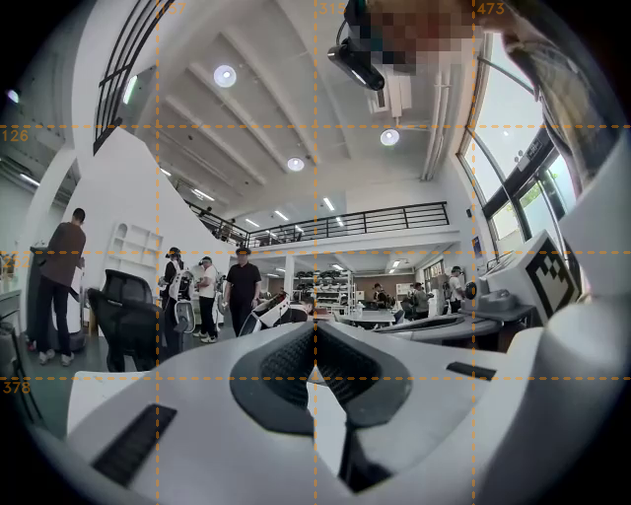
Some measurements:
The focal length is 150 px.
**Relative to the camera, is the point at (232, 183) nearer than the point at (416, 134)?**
Nope.

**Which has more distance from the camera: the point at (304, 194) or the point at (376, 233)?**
The point at (304, 194), I'd say.

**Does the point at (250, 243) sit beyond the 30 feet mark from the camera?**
Nope.

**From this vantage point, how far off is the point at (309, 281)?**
Its depth is about 16 feet.

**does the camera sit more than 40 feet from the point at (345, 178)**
Nope.

